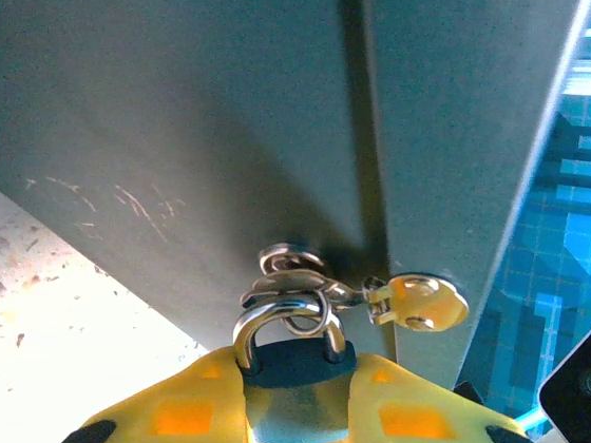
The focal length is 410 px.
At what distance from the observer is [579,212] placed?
0.62 metres

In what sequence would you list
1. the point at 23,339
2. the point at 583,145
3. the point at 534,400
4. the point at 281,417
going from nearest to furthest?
the point at 281,417 → the point at 23,339 → the point at 534,400 → the point at 583,145

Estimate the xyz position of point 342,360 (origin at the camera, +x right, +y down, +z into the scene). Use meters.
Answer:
(0.010, 0.029, 0.084)

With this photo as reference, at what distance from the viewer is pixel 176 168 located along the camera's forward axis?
0.06m

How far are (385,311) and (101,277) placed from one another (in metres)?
0.08

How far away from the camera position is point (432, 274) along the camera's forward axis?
6.9cm

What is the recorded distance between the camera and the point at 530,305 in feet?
1.99

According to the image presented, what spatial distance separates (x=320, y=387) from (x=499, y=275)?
0.64m

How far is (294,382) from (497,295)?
2.087 feet

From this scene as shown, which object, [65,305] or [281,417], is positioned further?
[65,305]

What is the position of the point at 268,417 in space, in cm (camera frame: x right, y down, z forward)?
(-0.4, 3.1, 6.4)

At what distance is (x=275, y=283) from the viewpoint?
0.08 meters

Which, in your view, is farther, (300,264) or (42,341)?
(42,341)

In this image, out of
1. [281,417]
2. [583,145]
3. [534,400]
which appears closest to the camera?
[281,417]

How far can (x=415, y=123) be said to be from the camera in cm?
4.4

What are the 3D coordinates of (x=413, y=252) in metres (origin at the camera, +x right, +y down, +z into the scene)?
(0.019, 0.005, 0.065)

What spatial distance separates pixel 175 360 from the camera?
15.8 centimetres

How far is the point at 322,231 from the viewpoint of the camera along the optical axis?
0.07 m

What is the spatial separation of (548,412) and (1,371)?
170 millimetres

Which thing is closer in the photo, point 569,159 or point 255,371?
point 255,371

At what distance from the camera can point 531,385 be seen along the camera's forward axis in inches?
22.85
